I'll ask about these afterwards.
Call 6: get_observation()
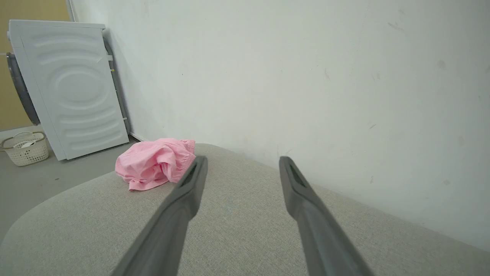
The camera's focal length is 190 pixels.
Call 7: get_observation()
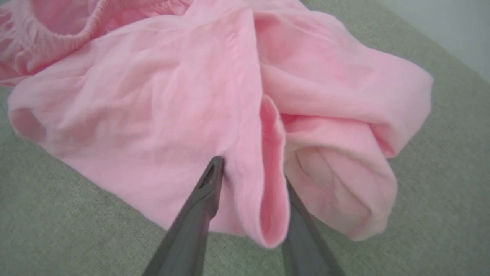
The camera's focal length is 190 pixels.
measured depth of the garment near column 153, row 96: 129 mm
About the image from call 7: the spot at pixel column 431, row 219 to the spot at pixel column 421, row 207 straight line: 11 mm
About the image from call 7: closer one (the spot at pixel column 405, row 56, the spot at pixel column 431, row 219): the spot at pixel column 431, row 219
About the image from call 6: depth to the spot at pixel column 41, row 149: 1373 mm
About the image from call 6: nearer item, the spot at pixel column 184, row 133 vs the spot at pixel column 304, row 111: the spot at pixel column 304, row 111
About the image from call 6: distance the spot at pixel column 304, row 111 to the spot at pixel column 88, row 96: 1508 mm
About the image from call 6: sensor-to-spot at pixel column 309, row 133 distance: 525 mm
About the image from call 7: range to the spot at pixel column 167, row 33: 132 mm
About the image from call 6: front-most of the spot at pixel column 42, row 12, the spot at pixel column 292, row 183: the spot at pixel column 292, row 183
